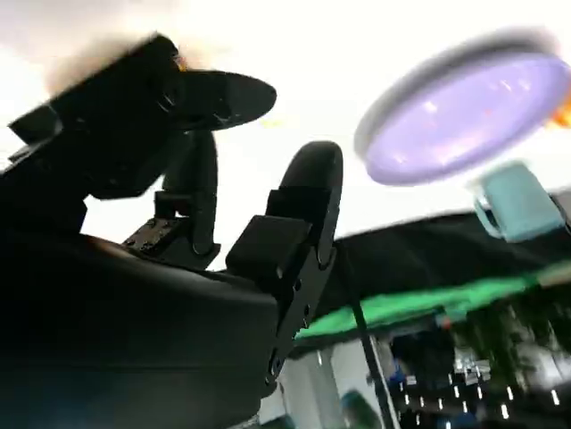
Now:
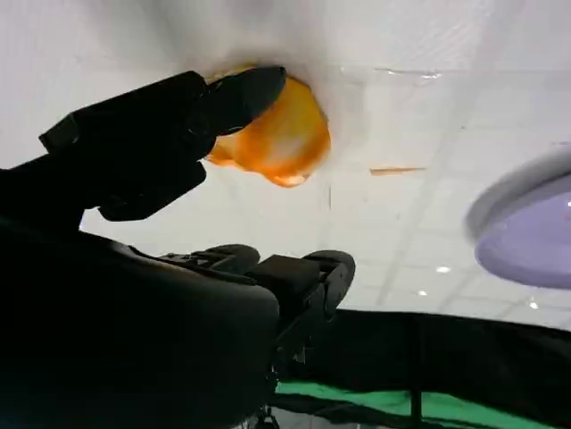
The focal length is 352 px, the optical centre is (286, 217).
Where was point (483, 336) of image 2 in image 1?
[395, 240]
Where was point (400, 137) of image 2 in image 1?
[278, 90]
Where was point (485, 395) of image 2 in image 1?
[408, 286]
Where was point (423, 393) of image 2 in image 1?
[361, 303]
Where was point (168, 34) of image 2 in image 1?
[17, 38]
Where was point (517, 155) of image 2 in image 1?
[375, 82]
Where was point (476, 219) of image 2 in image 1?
[360, 144]
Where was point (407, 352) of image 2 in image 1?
[340, 275]
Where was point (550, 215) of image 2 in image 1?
[413, 125]
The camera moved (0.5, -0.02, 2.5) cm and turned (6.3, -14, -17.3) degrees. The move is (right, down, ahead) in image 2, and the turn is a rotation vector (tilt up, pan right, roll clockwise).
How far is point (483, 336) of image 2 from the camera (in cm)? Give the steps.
Match in image 1: (395, 240)
Lens distortion: small
Without the rotation = (395, 240) rotated by (-6.3, 14, 17.3) degrees = (481, 334)
Parallax in x = 481 - 483 = -2 px, too small to triangulate
Estimated depth ≈ 86.0 cm
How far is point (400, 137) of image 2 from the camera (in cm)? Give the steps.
Match in image 1: (278, 90)
Lens distortion: small
Without the rotation = (278, 90) rotated by (-6.3, 14, 17.3) degrees = (396, 144)
Parallax in y = 144 - 137 = 7 px, too small to triangulate
Estimated depth ≈ 23.9 cm
